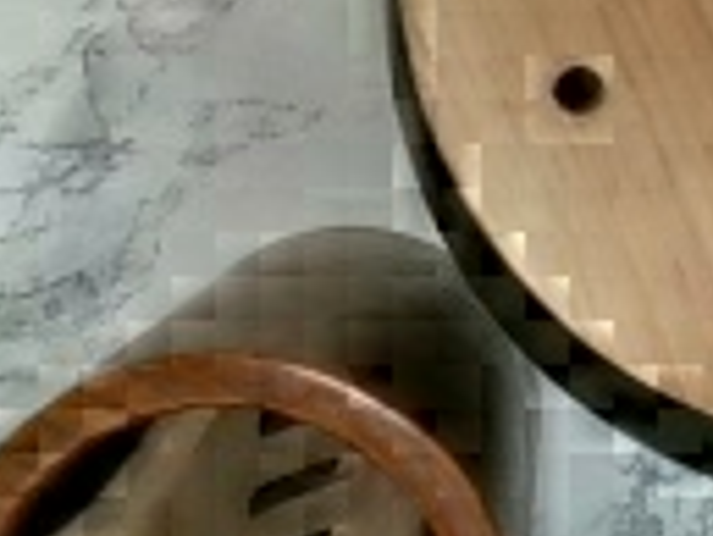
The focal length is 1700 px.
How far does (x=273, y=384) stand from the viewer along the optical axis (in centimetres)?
26.0

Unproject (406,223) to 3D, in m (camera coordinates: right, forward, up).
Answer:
(0.012, 0.403, 0.010)

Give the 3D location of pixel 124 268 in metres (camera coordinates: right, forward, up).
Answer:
(-0.053, 0.411, 0.000)

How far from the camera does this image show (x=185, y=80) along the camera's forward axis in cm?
40.2

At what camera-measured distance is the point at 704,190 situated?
0.235 m

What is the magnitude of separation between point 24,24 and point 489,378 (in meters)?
0.147

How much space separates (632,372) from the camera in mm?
243

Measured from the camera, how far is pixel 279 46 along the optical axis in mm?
399

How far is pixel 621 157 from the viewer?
0.234 meters

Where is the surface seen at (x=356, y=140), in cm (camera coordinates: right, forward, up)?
(0.0, 40.1, 3.0)

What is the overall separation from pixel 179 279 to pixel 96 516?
0.129 metres

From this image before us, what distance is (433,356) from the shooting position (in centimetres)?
30.9

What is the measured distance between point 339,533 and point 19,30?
0.137 meters

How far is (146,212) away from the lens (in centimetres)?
40.8

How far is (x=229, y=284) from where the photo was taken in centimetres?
37.3

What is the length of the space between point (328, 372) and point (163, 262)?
0.155m

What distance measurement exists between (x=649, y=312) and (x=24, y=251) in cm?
20.9

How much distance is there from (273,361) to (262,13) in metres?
0.157
